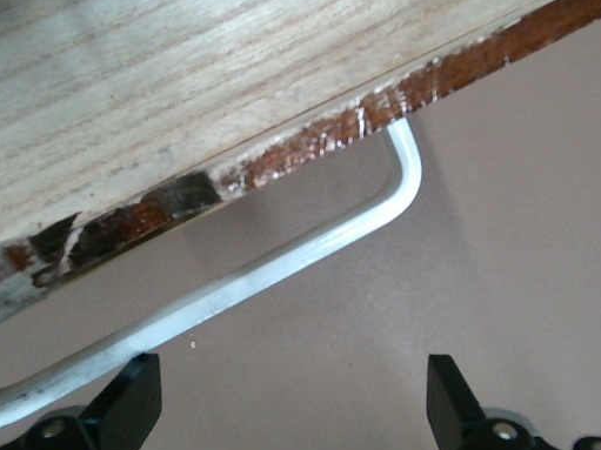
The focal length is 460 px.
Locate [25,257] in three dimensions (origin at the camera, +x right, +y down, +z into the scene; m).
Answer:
(-0.064, 0.008, 0.109)

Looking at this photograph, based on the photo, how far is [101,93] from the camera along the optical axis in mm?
170

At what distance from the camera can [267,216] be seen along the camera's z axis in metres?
0.289

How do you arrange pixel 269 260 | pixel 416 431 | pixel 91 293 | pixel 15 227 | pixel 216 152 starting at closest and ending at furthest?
pixel 15 227
pixel 216 152
pixel 269 260
pixel 91 293
pixel 416 431

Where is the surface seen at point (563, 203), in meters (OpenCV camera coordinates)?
(0.191, -0.015, 0.319)

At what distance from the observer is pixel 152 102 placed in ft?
0.565

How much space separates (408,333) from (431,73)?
23.2 centimetres

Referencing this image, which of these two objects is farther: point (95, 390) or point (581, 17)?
point (95, 390)

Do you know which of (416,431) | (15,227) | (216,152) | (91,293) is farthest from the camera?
(416,431)

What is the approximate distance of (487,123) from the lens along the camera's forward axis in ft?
0.995

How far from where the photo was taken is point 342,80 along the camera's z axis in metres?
0.143

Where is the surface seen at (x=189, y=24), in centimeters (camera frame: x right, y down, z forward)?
(-4.2, -7.6, 17.1)

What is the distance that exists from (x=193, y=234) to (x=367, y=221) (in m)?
0.153

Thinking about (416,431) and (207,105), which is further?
(416,431)

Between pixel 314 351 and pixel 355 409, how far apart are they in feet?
0.170

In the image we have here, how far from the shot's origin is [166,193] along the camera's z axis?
112mm

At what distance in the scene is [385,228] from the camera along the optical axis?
301mm

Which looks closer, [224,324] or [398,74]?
[398,74]

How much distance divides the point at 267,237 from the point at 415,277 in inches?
4.13

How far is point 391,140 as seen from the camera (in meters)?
0.155

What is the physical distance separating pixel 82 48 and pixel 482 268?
0.273 meters

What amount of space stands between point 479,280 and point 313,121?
0.246m

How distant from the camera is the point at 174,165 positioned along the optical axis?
0.411ft
